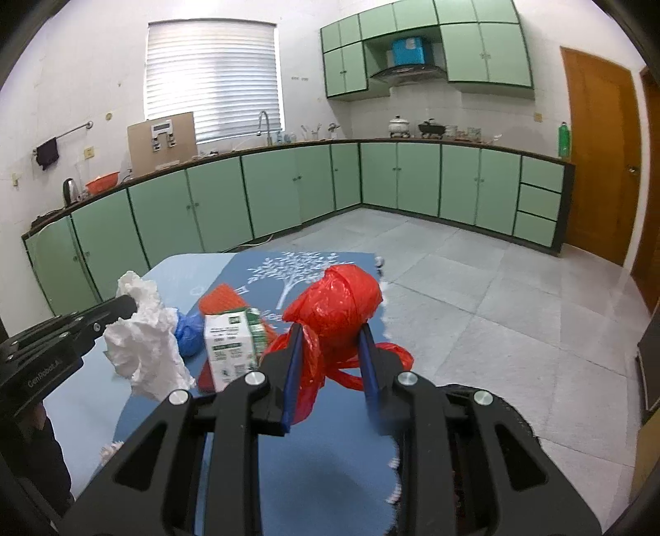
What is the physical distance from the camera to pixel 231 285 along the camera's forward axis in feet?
1.542

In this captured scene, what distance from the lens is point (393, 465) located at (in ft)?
0.573

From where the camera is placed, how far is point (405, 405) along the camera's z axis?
68 mm

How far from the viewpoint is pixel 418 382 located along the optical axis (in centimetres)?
7.3

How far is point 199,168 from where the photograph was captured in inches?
58.43

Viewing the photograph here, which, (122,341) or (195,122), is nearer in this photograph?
(122,341)

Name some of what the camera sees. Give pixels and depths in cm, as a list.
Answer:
- red bag [338, 300]: 11.6 cm

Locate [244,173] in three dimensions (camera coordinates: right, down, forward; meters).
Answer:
(-0.662, -0.730, 1.738)

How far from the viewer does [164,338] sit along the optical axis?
11.3 centimetres

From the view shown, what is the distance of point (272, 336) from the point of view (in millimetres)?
311

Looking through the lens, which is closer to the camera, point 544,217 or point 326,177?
point 544,217

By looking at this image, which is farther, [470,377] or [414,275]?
[414,275]

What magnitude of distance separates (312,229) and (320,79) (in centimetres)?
195.6

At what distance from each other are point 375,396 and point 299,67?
3.184 metres

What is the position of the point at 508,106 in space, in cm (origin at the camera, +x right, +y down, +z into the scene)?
(168.3, -155.4, 156.4)

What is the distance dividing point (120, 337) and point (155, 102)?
2.403 meters

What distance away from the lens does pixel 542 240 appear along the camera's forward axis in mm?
1494

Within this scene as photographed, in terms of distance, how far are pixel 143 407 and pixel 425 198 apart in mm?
2430
